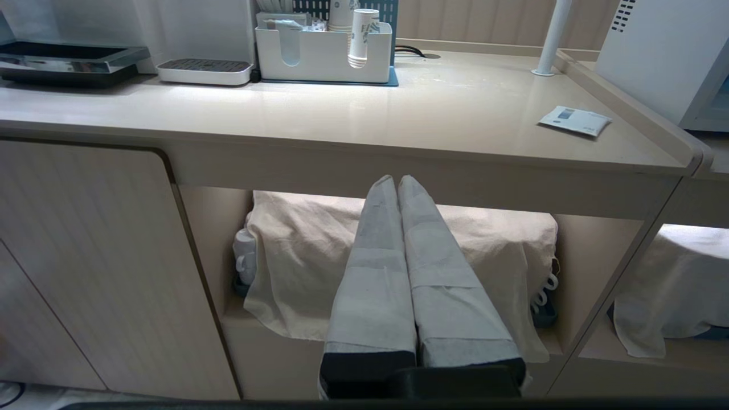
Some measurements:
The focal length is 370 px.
depth reading for the spot at pixel (332, 118) (centimetres) ... 64.6
measured depth of the spot at pixel (590, 62) (centimetres) ... 107.4
point-to-point distance the spot at pixel (636, 53)–the spot at pixel (586, 226) (centimetres) ... 36.4
estimated depth of the spot at pixel (458, 163) (centimetres) ... 56.9
the spot at pixel (435, 105) depth (centimetres) ... 72.0
the spot at pixel (586, 226) distance from viewpoint (centimetres) ... 79.1
